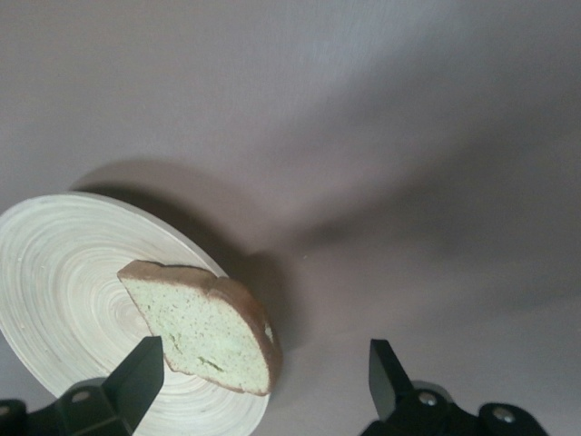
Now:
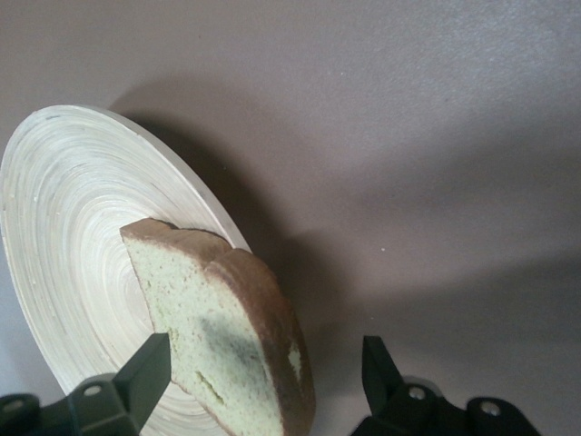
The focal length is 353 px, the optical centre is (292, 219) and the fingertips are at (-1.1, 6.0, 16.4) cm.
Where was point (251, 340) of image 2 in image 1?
[243, 327]
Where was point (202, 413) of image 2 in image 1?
[201, 386]
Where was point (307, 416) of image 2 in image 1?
[279, 361]
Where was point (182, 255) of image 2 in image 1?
[186, 287]
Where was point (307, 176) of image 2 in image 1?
[253, 220]
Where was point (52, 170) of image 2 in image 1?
[38, 236]
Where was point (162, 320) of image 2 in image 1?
[162, 330]
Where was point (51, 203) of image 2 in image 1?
[36, 260]
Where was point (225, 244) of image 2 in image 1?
[211, 275]
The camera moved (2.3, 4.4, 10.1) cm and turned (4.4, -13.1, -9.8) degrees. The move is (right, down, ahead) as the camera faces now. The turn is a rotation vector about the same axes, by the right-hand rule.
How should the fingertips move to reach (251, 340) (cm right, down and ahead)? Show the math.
Match in image 1: (243, 327)
Lens distortion: small
Without the rotation = (243, 327) rotated by (-4.4, 13.1, 9.8) degrees = (303, 353)
Disparity in x = 303 - 251 = 52 px
Pixels from centre = 303 - 292 = 11 px
Depth = (focal length × move right - pixels from centre × move ahead) / disparity = (353 × 2.3 - 11 × 10.1) / 52 = (811.9 - 111.1) / 52 = 700.8 / 52 = 13.5 cm
Right of the camera = (x - centre x) × depth / focal length = (251 - 292) × 13.5 / 353 = -1.6 cm
Down from the camera = (y - centre y) × depth / focal length = (340 - 219) × 13.5 / 353 = 4.6 cm
From the fingertips = (right, down, depth) - fingertips = (-1.6, 4.6, 13.5) - (-1.1, 6.0, 16.4) = (-0.5, -1.4, -2.9) cm
Would the fingertips close on that exact spot? maybe
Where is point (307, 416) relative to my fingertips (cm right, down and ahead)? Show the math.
Match in image 1: (279, 361)
Lens distortion: small
Without the rotation = (279, 361) rotated by (-4.4, 13.1, 9.8) degrees = (333, 398)
Disparity in x = 333 - 307 = 26 px
Pixels from centre = 333 - 292 = 41 px
Depth = (focal length × move right - pixels from centre × move ahead) / disparity = (353 × 2.3 - 41 × 10.1) / 26 = (811.9 - 414.1) / 26 = 397.8 / 26 = 15.3 cm
Right of the camera = (x - centre x) × depth / focal length = (307 - 292) × 15.3 / 353 = 0.7 cm
Down from the camera = (y - centre y) × depth / focal length = (416 - 219) × 15.3 / 353 = 8.5 cm
From the fingertips = (right, down, depth) - fingertips = (0.7, 8.5, 15.3) - (-1.1, 6.0, 16.4) = (1.8, 2.5, -1.1) cm
Would the fingertips close on that exact spot? no
